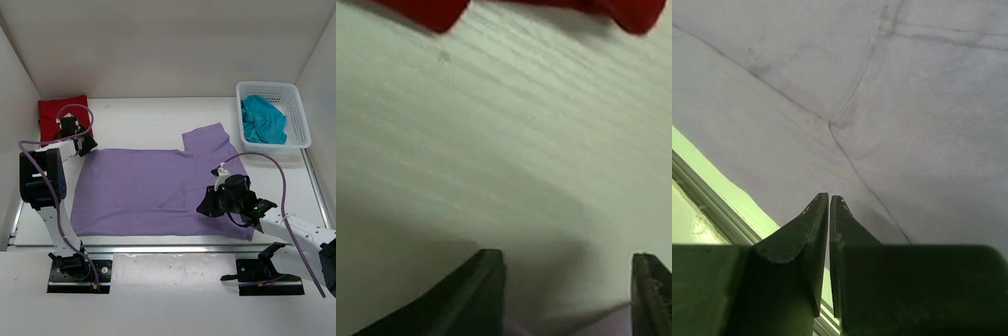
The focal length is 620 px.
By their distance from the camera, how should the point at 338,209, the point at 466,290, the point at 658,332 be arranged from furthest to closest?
the point at 338,209 > the point at 466,290 > the point at 658,332

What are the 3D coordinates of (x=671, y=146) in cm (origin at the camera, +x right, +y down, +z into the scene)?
(4.5, -0.6, 16.5)

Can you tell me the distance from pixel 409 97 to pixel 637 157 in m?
0.061

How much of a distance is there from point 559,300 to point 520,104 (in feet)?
0.175

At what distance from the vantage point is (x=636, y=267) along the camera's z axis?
0.128 metres

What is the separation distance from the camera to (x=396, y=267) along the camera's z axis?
0.153 m

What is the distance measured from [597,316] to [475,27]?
8.3 centimetres

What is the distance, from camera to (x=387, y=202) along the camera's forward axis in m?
0.150

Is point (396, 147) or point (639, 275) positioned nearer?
point (639, 275)

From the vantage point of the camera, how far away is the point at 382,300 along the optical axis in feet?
0.504

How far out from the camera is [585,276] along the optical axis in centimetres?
16.5

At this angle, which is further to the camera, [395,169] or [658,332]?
[395,169]

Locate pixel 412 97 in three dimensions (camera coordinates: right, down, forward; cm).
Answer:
(-2.0, -1.6, 14.7)

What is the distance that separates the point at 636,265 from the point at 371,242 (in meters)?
0.063

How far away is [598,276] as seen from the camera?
16.6 cm

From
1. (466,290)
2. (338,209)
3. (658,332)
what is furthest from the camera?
(338,209)

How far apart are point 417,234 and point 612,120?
57 millimetres

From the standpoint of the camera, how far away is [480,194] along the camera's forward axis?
0.155 m

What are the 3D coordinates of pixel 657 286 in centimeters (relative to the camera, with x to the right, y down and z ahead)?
(2.8, 2.2, 11.2)

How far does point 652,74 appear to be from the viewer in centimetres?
16.0

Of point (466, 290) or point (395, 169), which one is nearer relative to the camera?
point (466, 290)

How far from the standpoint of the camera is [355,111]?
145 millimetres

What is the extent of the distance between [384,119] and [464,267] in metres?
0.040
